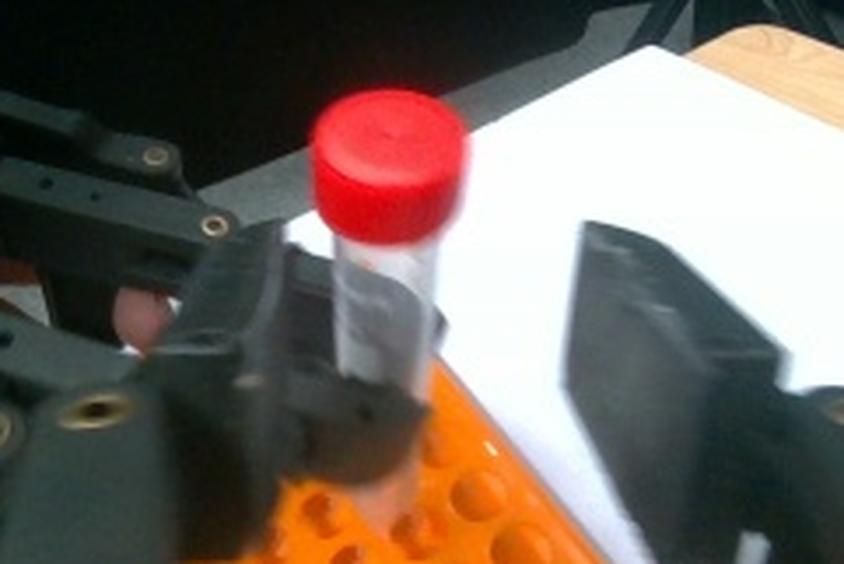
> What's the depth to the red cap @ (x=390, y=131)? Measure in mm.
In this image, the depth of the red cap @ (x=390, y=131) is roughly 104 mm.
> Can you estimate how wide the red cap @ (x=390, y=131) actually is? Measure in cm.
The real width of the red cap @ (x=390, y=131) is roughly 1.9 cm.
